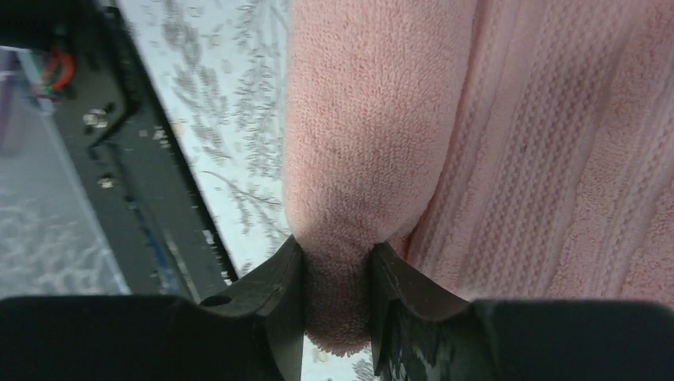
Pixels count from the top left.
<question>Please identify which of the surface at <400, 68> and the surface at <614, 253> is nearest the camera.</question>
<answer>surface at <400, 68></answer>
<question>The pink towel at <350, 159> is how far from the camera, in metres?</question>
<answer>0.102</answer>
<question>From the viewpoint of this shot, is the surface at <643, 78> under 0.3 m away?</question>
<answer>Yes</answer>
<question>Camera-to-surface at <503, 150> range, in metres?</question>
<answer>0.125</answer>
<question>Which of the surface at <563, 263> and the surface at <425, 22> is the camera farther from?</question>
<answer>surface at <563, 263></answer>
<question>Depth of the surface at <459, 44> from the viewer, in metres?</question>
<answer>0.101</answer>
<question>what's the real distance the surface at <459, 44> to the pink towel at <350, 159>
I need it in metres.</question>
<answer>0.047</answer>
